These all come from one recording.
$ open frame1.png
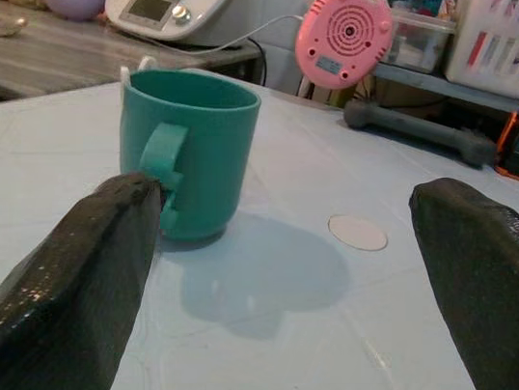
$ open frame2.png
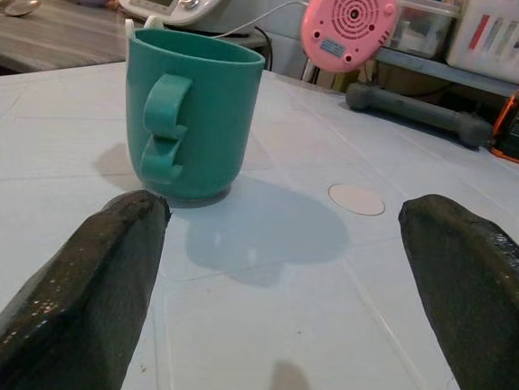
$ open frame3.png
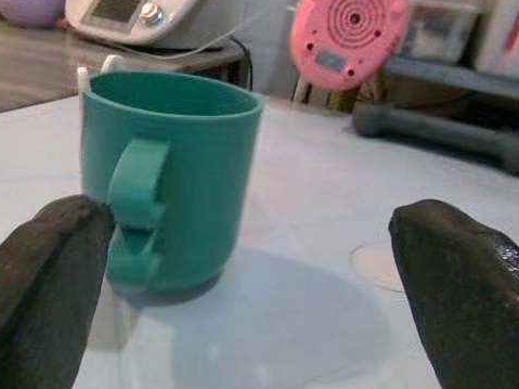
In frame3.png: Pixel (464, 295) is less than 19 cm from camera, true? yes
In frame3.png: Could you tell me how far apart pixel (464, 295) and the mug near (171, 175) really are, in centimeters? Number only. 11.8
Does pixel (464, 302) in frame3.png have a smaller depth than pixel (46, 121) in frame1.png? yes
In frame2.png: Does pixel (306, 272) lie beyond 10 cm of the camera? yes
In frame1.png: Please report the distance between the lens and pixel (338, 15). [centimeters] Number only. 55.4
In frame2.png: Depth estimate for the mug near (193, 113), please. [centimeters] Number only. 19.8
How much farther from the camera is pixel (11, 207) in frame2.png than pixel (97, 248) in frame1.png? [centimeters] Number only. 14.5
